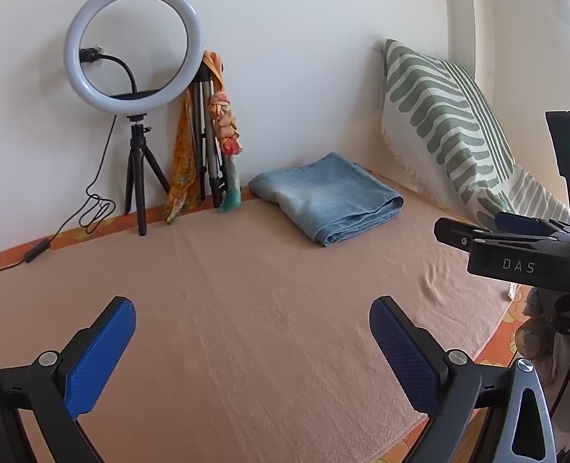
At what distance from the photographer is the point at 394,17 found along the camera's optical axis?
69.0 centimetres

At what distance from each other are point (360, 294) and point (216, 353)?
0.211 m

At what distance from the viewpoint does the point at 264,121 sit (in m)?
0.642

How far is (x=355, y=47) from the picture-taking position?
674 mm

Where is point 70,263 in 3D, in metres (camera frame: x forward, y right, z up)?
(0.400, -0.386, -0.064)

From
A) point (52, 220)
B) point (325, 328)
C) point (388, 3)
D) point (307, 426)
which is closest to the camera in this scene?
point (307, 426)

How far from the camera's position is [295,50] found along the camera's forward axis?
594 mm

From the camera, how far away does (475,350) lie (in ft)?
0.940

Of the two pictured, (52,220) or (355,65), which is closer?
(52,220)

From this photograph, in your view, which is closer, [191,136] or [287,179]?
[191,136]

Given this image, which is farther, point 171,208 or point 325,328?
point 171,208

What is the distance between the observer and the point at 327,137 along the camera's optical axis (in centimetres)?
76.5

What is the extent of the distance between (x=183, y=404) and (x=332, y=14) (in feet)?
2.863

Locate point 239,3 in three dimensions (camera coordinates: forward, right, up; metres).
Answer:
(0.468, -0.086, 0.504)

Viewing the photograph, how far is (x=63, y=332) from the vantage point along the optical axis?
0.907 ft

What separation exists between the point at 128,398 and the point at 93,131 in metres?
0.488

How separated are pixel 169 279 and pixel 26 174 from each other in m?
0.399

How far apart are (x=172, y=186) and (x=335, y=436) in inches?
21.47

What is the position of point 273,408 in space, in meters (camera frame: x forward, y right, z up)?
(0.241, -0.007, -0.177)

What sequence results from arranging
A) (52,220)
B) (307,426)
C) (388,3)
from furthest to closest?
(388,3)
(52,220)
(307,426)

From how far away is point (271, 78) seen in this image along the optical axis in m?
0.599

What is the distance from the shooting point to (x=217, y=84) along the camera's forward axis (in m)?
0.462

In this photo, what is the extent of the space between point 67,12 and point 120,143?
0.319m
